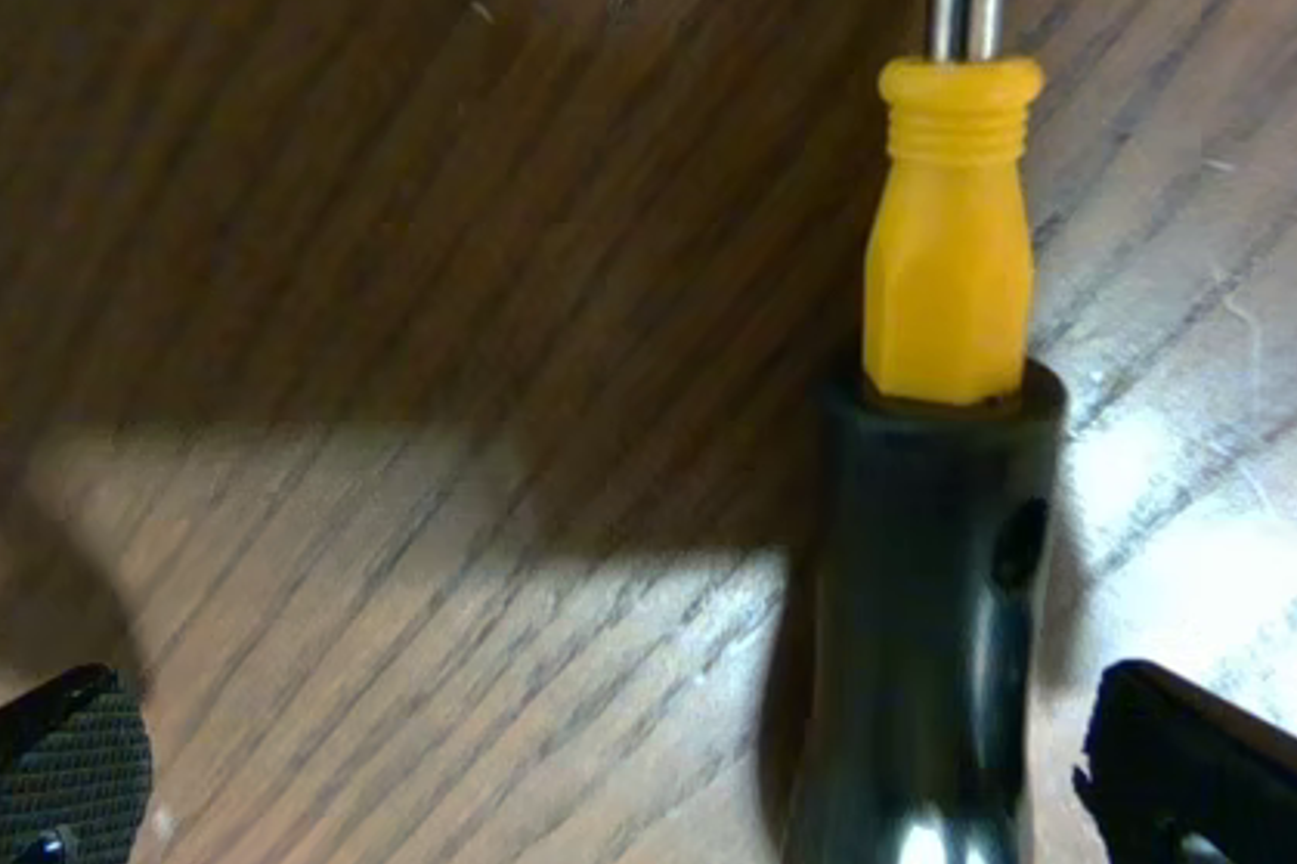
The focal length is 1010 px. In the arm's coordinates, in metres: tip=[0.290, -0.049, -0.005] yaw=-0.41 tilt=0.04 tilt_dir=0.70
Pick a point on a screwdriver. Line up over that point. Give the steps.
Screwdriver: at (905, 850)
Going straight down, the gripper lands at: (595, 693)
Error right in the image ≈ 0.026 m
Error up in the image ≈ -0.001 m
Image right, in the arm's axes = (cos(yaw), sin(yaw)) = (cos(-0.41), sin(-0.41)) = (0.917, -0.399)
Image up, in the arm's axes = (-sin(yaw), cos(yaw)) = (0.399, 0.917)
Move = error right × image right + error up × image up = 0.026 × (0.917, -0.399) + (-0.001) × (0.399, 0.917) = (0.023, -0.011) m
New position = tip + move = (0.290, -0.049) + (0.023, -0.011) = (0.313, -0.060) m
Distance to move = √(0.023² + (-0.011)²) = 0.025 m
Lined up before the move (within 0.02 m)? 0.025 ≥ 0.02, so no
